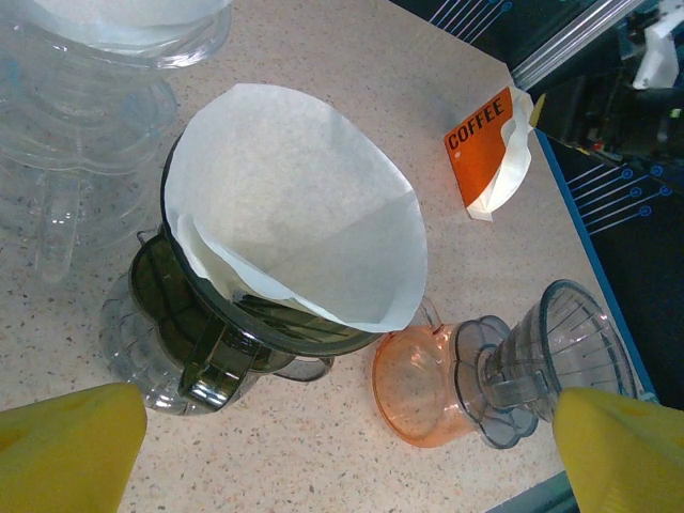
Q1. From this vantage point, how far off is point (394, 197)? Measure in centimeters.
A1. 18.2 centimeters.

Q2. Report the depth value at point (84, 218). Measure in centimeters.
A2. 27.8 centimeters.

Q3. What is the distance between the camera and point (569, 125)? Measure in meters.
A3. 0.383 meters.

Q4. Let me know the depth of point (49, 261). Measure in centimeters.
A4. 25.5 centimeters.

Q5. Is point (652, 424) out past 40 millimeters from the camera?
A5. Yes.

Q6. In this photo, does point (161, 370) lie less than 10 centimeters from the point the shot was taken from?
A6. No.

